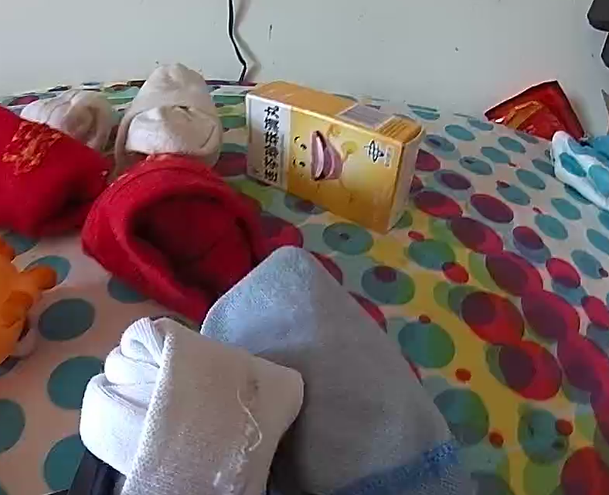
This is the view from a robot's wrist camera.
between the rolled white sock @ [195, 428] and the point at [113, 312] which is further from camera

point at [113, 312]

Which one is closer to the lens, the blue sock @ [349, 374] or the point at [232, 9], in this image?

blue sock @ [349, 374]

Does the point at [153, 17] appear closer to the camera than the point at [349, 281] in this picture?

nope

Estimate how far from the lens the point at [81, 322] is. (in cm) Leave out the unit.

17.3

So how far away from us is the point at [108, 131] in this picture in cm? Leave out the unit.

27.1

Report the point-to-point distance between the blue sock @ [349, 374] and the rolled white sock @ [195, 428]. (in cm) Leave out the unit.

4.7

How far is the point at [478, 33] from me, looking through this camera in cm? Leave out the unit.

33.6

